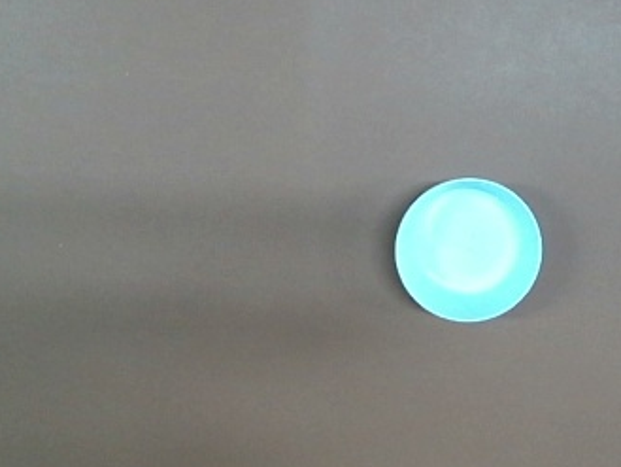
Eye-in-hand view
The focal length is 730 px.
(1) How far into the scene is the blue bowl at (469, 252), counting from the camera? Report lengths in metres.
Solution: 0.616
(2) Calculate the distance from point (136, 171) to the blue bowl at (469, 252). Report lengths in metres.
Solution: 0.300
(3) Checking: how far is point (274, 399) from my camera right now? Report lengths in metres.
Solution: 0.681
